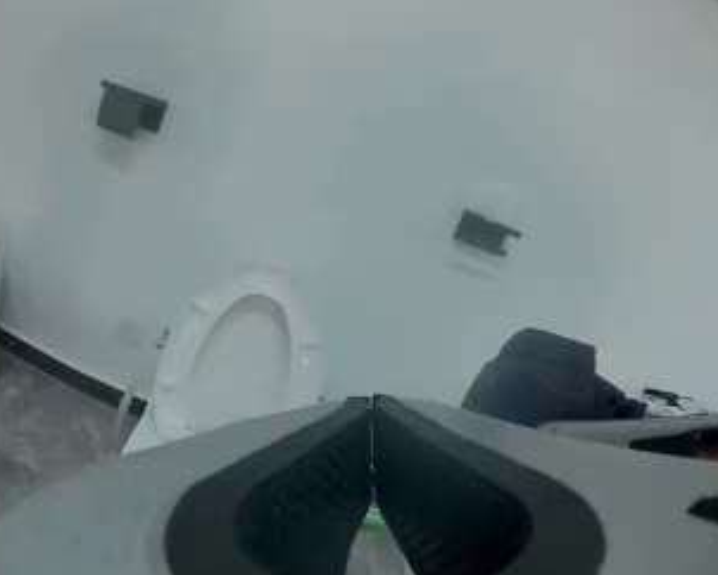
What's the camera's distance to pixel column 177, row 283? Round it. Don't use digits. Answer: one hundred nine centimetres
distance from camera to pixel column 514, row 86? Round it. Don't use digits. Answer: ninety-seven centimetres
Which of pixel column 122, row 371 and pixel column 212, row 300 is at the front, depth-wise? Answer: pixel column 212, row 300
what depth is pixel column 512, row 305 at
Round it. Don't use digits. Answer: one hundred nineteen centimetres
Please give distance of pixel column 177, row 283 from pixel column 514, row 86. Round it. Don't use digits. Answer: one hundred twenty-five centimetres
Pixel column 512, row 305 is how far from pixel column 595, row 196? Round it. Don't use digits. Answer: forty-nine centimetres
